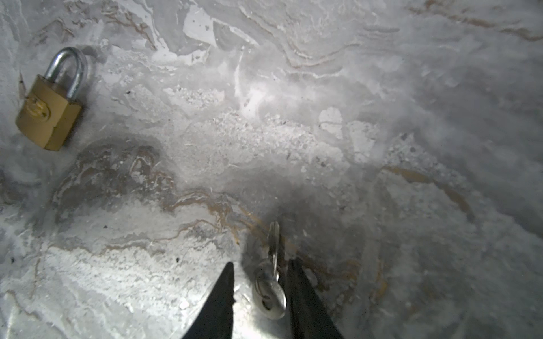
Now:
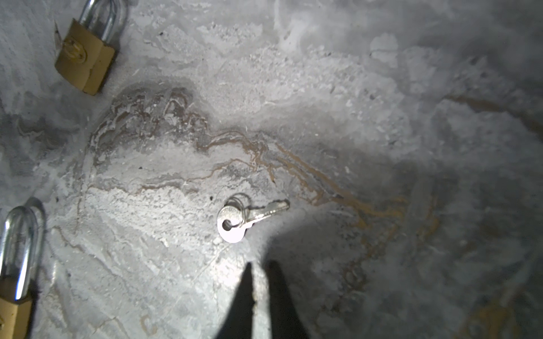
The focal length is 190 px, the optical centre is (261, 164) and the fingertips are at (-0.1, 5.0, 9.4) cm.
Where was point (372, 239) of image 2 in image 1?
[330, 302]
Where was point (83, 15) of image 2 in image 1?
[48, 71]
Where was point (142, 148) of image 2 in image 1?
[108, 205]
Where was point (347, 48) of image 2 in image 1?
[299, 118]
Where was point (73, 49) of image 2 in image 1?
[35, 107]
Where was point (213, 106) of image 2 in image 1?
[179, 166]
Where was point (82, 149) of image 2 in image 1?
[44, 204]
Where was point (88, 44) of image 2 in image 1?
[52, 102]
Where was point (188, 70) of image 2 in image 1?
[154, 129]
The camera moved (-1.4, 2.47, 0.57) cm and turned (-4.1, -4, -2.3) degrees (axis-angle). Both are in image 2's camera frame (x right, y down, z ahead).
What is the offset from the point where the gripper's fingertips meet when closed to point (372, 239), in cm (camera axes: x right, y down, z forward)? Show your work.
Match in image 1: (330, 302)
Lens distortion: small
Corrected for the turn = (330, 302) rotated by (4.1, 4, 2.3) degrees = (336, 288)
Disparity in y = 288 − 239 = 49 px
Pixels from centre = 288 − 164 = 124 px
Depth = (focal length × move down − pixels from centre × move ahead) / disparity = (190 × 2.47 − 124 × 0.57) / 49 = (469.3 − 70.68) / 49 = 398.62 / 49 = 8.1 cm
Right of the camera ≈ 4.7 cm
Down from the camera ≈ 3.0 cm
Offset = (right, down, depth) − fingertips = (4.7, 3.0, 8.1) − (-0.1, 5.0, 9.4) = (4.8, -2.0, -1.3) cm
Between the fingers? no
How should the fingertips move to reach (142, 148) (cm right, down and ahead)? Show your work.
Match in image 1: (108, 205)
Lens distortion: small, but non-square pixels can throw off triangulation
Estimated depth ≈ 13.8 cm
Right of the camera = (x − centre x) × depth / focal length = (142 − 261) × 13.8 / 190 = -8.6 cm
Down from the camera = (y − centre y) × depth / focal length = (148 − 164) × 13.8 / 190 = -1.2 cm
Offset = (right, down, depth) − fingertips = (-8.6, -1.2, 13.8) − (-0.1, 5.0, 9.4) = (-8.5, -6.2, 4.4) cm
Between the fingers? no
